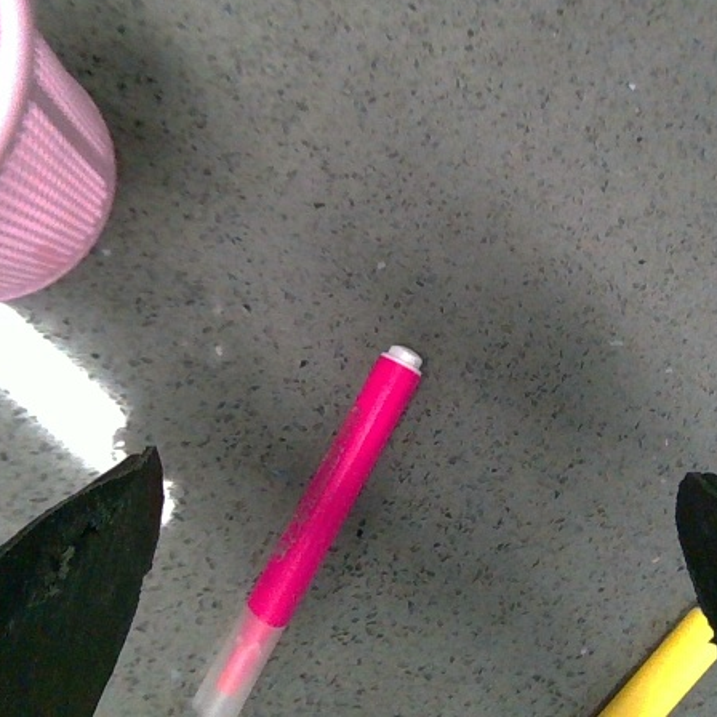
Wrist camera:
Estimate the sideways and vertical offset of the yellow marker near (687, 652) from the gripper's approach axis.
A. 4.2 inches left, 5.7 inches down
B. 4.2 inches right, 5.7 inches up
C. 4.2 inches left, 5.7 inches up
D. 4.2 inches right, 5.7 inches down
D. 4.2 inches right, 5.7 inches down
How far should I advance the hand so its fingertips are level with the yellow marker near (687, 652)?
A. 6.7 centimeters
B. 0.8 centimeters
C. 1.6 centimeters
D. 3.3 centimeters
A. 6.7 centimeters
